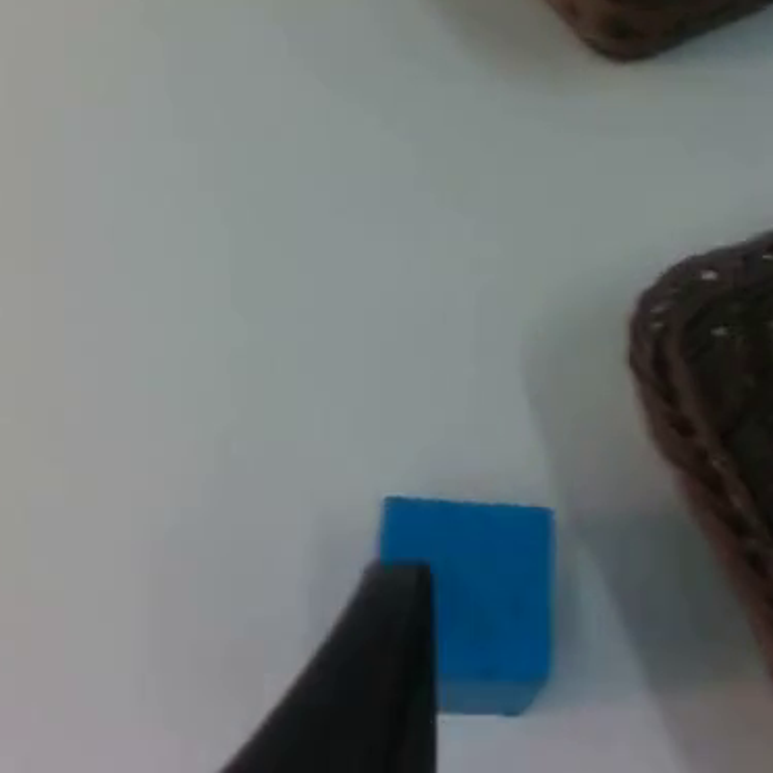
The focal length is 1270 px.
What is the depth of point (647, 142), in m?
0.498
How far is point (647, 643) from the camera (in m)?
0.397
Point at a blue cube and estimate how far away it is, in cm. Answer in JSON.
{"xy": [489, 555], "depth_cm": 35.6}
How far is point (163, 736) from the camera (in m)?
0.367
